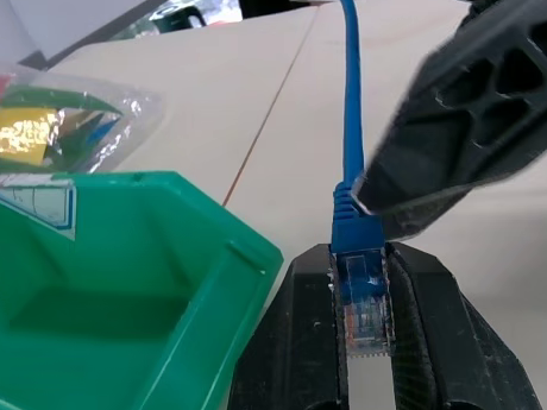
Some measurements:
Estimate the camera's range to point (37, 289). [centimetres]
27.6 centimetres
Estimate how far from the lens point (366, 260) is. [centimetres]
8.8 centimetres
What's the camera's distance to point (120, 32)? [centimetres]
85.7 centimetres
